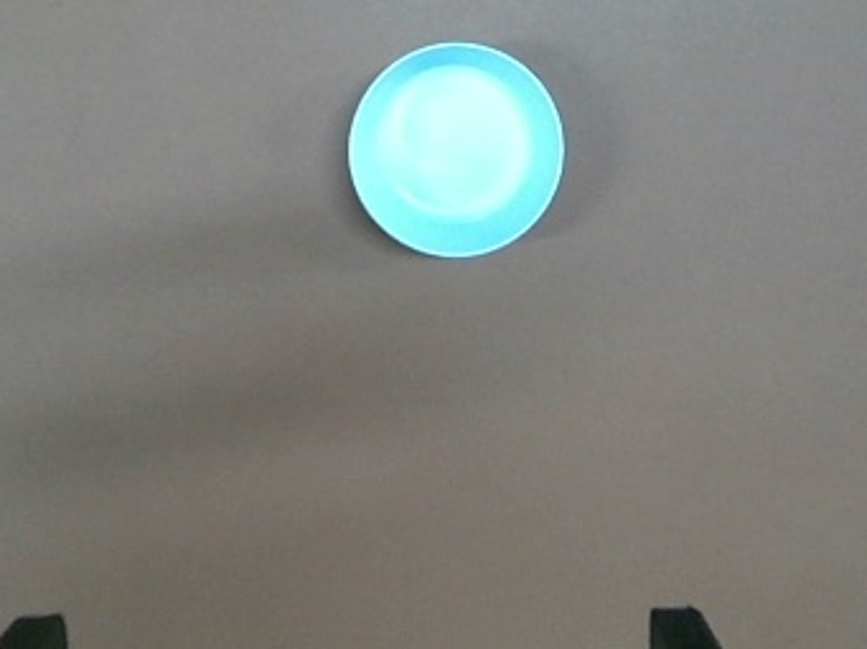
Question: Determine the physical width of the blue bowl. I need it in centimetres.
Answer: 12.5 cm

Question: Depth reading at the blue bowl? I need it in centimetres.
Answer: 58.8 cm

